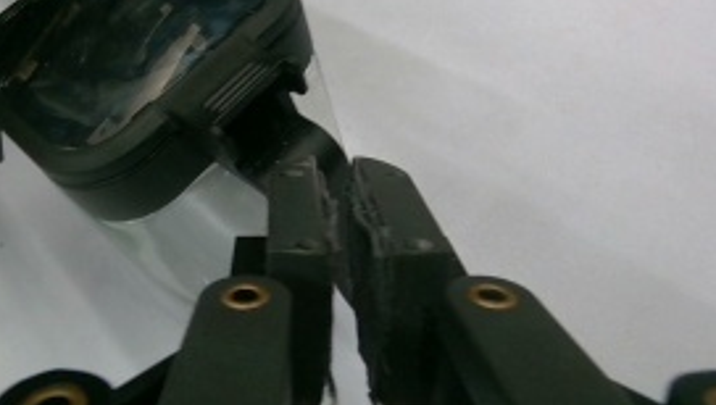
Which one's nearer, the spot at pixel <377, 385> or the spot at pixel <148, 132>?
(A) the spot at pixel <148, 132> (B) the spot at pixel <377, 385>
B
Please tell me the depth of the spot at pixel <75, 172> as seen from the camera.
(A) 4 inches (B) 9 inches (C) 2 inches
A
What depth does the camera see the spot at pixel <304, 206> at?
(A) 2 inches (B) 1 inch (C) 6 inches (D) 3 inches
D
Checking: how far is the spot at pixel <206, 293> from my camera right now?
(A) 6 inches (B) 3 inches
B
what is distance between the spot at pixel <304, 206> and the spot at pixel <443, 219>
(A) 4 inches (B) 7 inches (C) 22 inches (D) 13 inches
A
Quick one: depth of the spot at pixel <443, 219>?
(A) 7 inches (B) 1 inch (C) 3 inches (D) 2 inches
A
